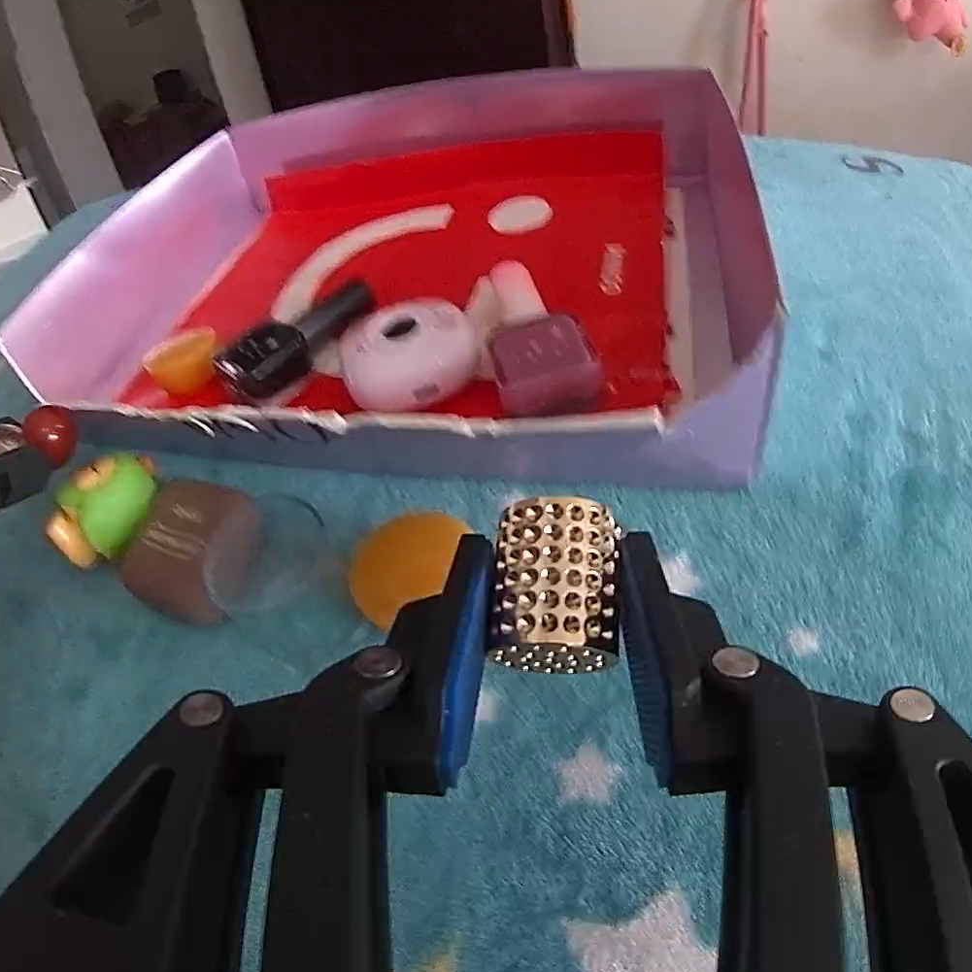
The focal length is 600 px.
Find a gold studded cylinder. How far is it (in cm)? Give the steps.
Location: (558, 548)
Edge pixels: (494, 582), (617, 585)
Span in the image = √((617 − 494)² + (585 − 582)²) = 123 px
Real span ≈ 2.3 cm
Depth = focal length × real span ÷ span in the image = 600 × 2.3 ÷ 123 = 11.2 cm
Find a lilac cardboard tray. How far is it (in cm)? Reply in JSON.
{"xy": [78, 337], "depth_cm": 22.8}
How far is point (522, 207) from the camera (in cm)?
30.1
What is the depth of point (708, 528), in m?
0.164
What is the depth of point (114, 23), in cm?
280.0
